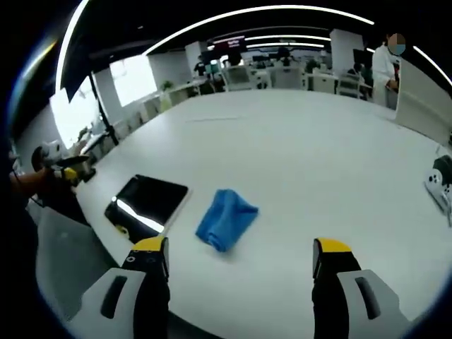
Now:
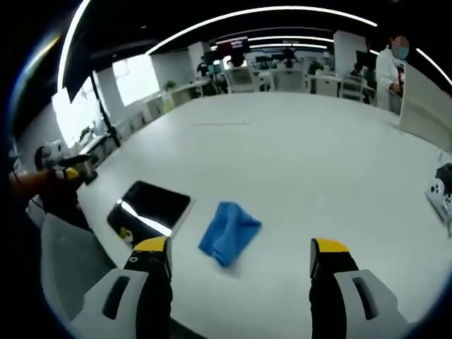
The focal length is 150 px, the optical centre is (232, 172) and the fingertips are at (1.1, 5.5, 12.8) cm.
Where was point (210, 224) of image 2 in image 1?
[207, 211]
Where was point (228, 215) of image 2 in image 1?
[225, 202]
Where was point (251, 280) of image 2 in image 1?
[249, 266]
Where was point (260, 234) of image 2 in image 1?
[258, 220]
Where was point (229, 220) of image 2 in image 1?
[226, 207]
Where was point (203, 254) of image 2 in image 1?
[199, 241]
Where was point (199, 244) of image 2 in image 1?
[196, 231]
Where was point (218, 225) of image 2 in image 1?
[215, 212]
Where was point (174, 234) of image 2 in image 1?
[171, 223]
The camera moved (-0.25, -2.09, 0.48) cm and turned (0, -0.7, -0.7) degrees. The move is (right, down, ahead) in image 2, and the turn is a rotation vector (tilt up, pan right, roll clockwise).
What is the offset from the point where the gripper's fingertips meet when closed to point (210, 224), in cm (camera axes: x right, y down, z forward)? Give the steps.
In image 1: (207, 211)
Lens distortion: too large to triangulate
Depth ≈ 23.2 cm
Right of the camera ≈ -3.7 cm
Down from the camera ≈ 8.5 cm
Offset = (right, down, depth) - fingertips = (-3.7, 8.5, 23.2) - (1.1, 5.5, 12.8) = (-4.8, 3.0, 10.4) cm
Between the fingers? no
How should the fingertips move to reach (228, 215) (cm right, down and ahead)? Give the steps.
In image 1: (225, 202)
Lens distortion: too large to triangulate
Depth ≈ 22.4 cm
Right of the camera ≈ -0.6 cm
Down from the camera ≈ 6.7 cm
Offset = (right, down, depth) - fingertips = (-0.6, 6.7, 22.4) - (1.1, 5.5, 12.8) = (-1.7, 1.2, 9.6) cm
Between the fingers? no
